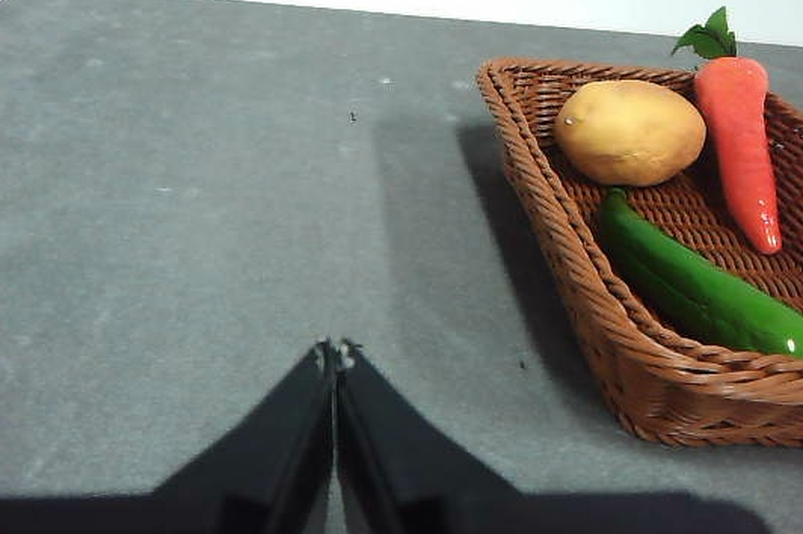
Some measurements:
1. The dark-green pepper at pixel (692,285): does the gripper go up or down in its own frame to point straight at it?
down
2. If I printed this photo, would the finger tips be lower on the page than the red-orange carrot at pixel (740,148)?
yes
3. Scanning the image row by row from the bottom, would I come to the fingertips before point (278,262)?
yes
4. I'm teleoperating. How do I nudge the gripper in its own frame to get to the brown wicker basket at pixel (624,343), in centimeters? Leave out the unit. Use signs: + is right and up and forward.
[9.5, -4.6, 9.5]
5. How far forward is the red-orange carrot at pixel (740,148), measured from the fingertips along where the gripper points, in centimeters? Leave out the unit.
27.4
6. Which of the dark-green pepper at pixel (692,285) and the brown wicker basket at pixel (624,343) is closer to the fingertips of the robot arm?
brown wicker basket
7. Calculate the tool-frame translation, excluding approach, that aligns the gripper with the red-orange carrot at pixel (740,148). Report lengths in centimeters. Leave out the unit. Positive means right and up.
[22.7, -2.5]
